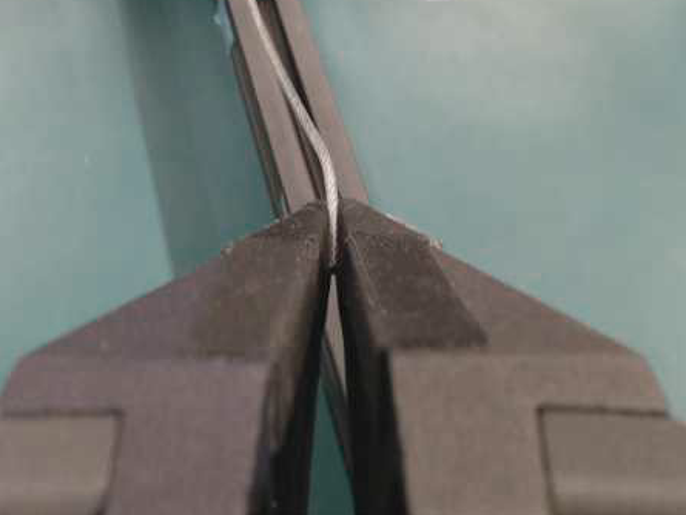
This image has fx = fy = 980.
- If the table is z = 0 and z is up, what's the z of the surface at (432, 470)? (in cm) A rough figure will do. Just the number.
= 17
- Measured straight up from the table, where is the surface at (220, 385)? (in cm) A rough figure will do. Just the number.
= 16
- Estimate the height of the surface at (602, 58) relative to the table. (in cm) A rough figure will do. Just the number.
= 0
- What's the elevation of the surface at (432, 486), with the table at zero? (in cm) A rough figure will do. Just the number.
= 17
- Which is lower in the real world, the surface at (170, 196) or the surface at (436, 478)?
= surface at (170, 196)
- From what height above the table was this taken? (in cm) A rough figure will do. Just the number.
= 22
